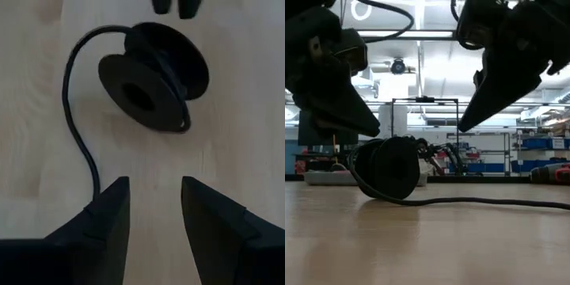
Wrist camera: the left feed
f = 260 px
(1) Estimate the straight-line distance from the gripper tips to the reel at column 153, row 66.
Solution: 7.0 cm
